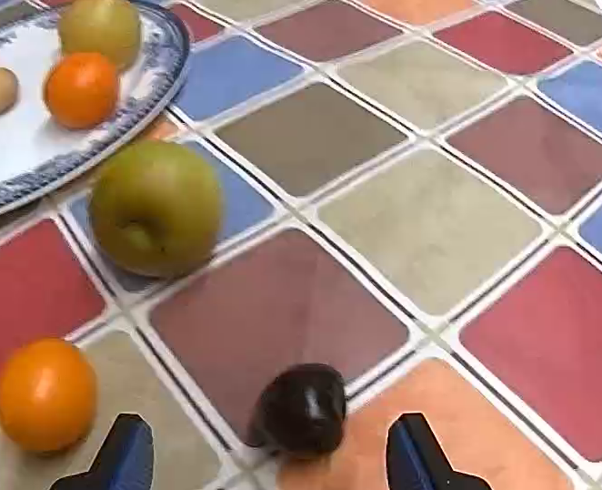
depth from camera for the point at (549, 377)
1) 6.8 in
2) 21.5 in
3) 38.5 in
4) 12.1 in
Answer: 1) 6.8 in
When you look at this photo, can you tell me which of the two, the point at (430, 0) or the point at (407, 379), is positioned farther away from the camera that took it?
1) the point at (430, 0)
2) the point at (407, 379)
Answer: 1) the point at (430, 0)
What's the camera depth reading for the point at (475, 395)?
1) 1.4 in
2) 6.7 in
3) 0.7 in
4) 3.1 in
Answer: 2) 6.7 in
